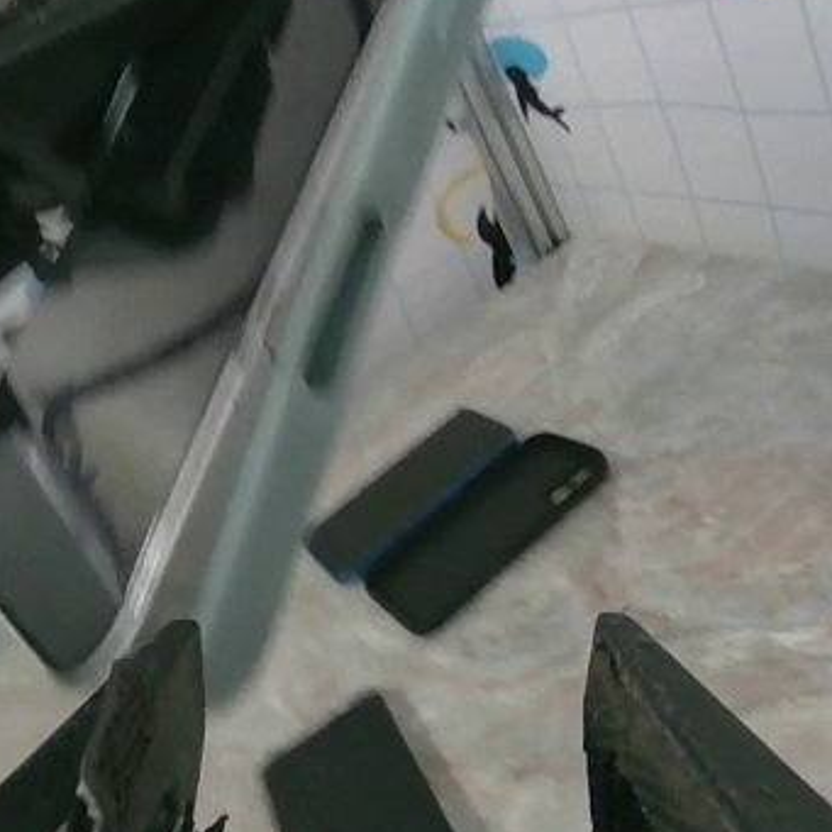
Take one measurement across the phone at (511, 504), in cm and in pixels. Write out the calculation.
Physical size ~ 14.9 cm
Edge pixels: (390, 614), (579, 444)
Size in the image = sqrt((579 - 390)**2 + (614 - 444)**2) = 254 px
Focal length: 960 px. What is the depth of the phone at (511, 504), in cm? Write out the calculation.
Distance = focal length * physical size / size in the image = 960 * 14.9 / 254 = 56.3 cm
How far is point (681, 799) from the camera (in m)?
0.071
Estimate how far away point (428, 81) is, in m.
0.109
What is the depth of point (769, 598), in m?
0.423
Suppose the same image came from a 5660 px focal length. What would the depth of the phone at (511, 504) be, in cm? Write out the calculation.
Distance = focal length * physical size / size in the image = 5660 * 14.9 / 254 = 332.0 cm
